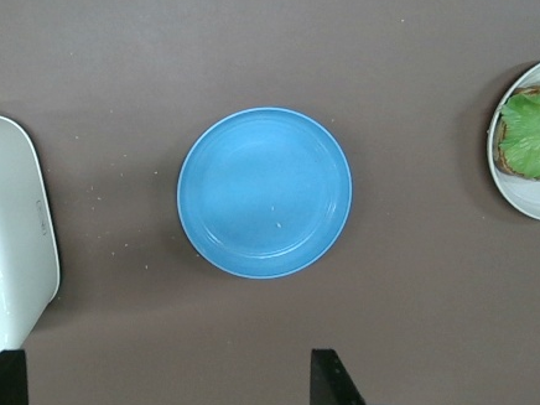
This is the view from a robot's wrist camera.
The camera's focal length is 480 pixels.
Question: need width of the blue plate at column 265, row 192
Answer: 20.0 cm

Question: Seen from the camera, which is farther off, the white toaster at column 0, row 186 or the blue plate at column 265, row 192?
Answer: the blue plate

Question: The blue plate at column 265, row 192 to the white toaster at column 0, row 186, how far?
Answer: 28.5 cm

